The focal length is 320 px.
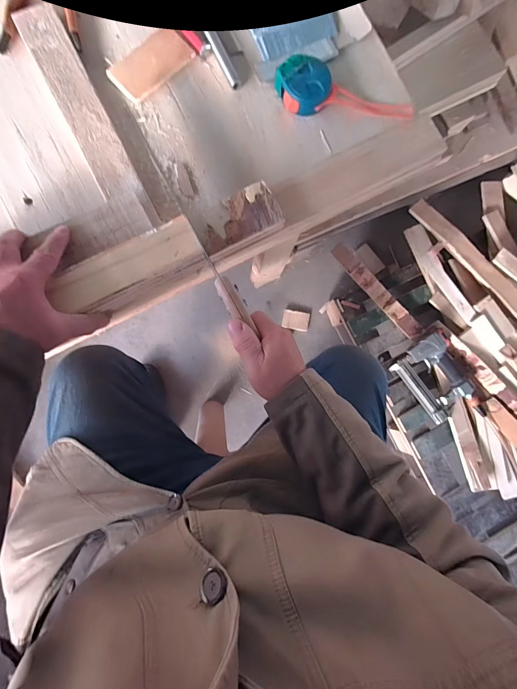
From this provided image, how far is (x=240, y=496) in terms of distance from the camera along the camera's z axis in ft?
1.27

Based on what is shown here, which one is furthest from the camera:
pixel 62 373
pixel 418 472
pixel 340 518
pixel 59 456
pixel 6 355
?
pixel 418 472

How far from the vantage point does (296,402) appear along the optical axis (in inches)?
13.91

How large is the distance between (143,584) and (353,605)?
6.07 inches

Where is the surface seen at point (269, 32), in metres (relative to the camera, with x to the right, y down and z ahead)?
(0.015, -0.428, 0.439)

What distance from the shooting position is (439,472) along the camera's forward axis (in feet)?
3.00

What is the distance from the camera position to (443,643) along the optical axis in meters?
0.19

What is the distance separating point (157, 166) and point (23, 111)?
0.625 feet

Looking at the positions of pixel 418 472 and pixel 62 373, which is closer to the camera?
pixel 62 373

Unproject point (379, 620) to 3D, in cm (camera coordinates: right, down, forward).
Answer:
(7.8, 17.9, 20.8)

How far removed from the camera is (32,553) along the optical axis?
38.0cm

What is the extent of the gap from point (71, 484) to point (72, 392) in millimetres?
140

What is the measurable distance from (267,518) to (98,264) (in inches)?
12.69

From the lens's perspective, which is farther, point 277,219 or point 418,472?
point 418,472

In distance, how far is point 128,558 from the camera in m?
0.27

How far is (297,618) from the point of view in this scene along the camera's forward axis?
0.708 ft

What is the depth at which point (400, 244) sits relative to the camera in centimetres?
105.7

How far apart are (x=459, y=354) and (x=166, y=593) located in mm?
914

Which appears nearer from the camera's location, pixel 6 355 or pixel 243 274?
pixel 6 355

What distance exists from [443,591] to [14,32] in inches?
29.79

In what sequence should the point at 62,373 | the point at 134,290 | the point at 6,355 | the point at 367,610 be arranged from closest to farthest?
the point at 367,610 → the point at 6,355 → the point at 134,290 → the point at 62,373

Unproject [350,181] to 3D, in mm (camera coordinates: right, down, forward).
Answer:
(124, -220, 431)

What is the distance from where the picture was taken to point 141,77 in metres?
0.43
